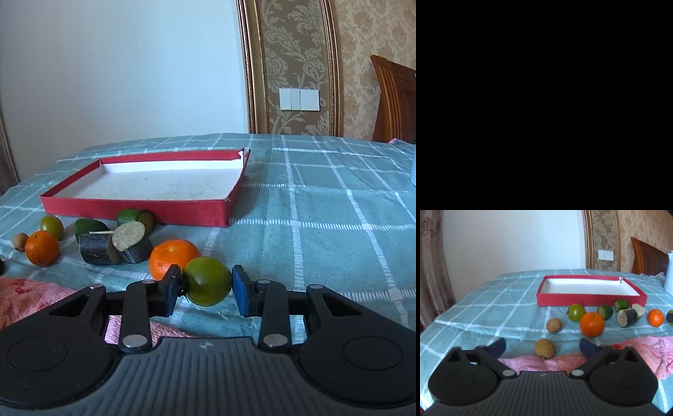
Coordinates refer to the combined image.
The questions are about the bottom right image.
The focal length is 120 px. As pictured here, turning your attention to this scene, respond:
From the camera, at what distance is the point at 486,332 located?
0.710 feet

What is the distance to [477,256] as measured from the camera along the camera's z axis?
796 millimetres

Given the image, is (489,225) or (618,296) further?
(489,225)

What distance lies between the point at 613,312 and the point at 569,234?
86.3 centimetres

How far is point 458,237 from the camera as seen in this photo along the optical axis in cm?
67.3

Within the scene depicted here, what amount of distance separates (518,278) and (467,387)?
589 millimetres

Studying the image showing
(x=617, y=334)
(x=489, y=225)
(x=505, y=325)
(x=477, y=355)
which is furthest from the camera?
(x=489, y=225)

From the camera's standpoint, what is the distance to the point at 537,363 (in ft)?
0.439

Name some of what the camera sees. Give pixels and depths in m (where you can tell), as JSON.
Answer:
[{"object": "green tomato", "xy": [576, 312], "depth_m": 0.214}, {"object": "small orange", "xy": [655, 318]}, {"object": "pink towel", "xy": [638, 351]}, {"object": "brown kiwi", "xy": [545, 348], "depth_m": 0.148}, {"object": "wooden headboard", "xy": [648, 257]}, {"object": "shallow red tray", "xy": [591, 300], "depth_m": 0.266}]

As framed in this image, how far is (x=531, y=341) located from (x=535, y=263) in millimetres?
840

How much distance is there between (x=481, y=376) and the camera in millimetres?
52

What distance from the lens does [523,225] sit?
74.6cm

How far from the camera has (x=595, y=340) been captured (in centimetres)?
17.6

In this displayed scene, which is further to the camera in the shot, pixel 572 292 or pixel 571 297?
pixel 572 292

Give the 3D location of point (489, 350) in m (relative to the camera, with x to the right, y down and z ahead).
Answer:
(-0.051, 0.038, 0.100)

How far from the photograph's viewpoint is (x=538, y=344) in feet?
0.503

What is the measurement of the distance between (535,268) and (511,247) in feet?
0.872

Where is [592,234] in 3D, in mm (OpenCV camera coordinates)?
(402, -615, 760)
